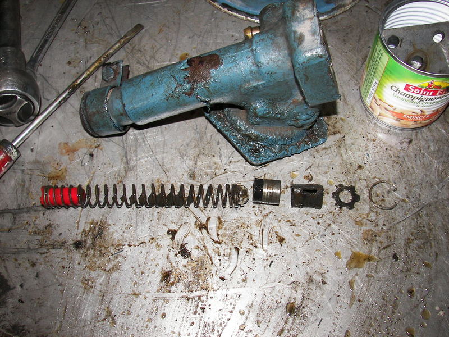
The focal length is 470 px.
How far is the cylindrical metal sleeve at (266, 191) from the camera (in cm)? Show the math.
Endpoints: (252, 191), (281, 191)
Real size ≈ 3.0 cm
Apparent size = 281 - 252 = 29 px
Distance from the camera = focal length * real size / apparent size = 470 * 3.0 / 29 = 48.6 cm
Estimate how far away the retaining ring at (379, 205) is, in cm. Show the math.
Endpoints: (383, 180), (383, 210)
Real size ≈ 3.2 cm
Apparent size = 210 - 180 = 30 px
Distance from the camera = focal length * real size / apparent size = 470 * 3.2 / 30 = 50.1 cm
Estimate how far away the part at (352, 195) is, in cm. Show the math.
Endpoints: (331, 196), (359, 196)
Real size ≈ 3.0 cm
Apparent size = 359 - 331 = 28 px
Distance from the camera = focal length * real size / apparent size = 470 * 3.0 / 28 = 50.4 cm
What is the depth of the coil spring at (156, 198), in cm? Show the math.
Endpoints: (40, 195), (248, 195)
Real size ≈ 22.4 cm
Apparent size = 248 - 40 = 208 px
Distance from the camera = focal length * real size / apparent size = 470 * 22.4 / 208 = 50.6 cm
